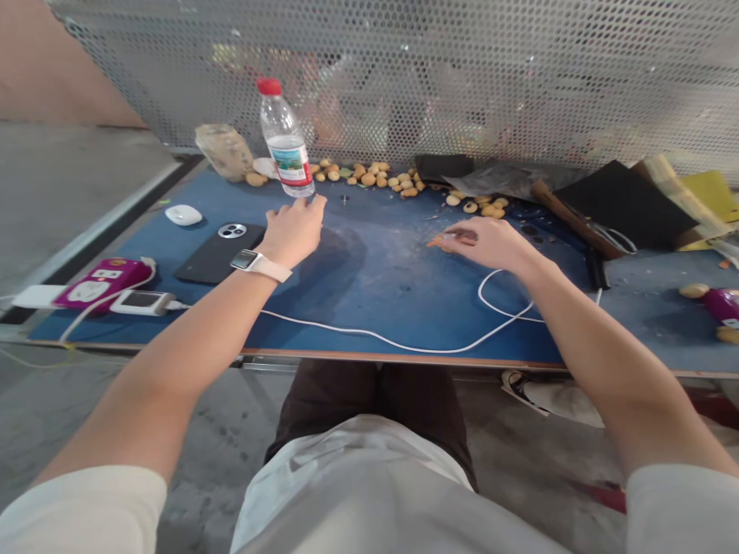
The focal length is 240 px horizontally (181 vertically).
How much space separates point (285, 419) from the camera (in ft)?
1.554

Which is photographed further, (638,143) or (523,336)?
(638,143)

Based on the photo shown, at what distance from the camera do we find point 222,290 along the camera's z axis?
0.932 feet

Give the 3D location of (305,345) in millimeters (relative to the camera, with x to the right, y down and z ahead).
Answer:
(-82, 118, 312)

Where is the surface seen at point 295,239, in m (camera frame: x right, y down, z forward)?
(-0.097, -0.066, 0.319)

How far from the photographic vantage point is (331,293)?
0.359m

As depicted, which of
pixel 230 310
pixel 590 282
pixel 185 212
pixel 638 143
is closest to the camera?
pixel 230 310

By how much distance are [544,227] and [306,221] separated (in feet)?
1.490

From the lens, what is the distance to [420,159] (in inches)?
21.58

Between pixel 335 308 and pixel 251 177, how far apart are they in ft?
1.418

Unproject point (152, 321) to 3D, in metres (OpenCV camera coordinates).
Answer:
(-0.289, 0.079, 0.326)

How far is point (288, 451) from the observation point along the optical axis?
1.384 ft

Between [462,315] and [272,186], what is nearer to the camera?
[462,315]

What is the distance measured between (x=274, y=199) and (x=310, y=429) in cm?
60.1

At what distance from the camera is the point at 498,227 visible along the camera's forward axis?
335 millimetres

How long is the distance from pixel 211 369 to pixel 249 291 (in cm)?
11.9

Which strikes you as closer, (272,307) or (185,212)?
(272,307)

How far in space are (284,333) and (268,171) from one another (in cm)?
46.8

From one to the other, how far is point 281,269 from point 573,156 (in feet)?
2.818

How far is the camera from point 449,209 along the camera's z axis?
50.7cm

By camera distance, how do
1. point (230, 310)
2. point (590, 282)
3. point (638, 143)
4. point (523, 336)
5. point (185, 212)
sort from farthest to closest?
point (638, 143)
point (185, 212)
point (590, 282)
point (523, 336)
point (230, 310)

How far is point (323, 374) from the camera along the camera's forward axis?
1.701ft

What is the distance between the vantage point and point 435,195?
53.2cm
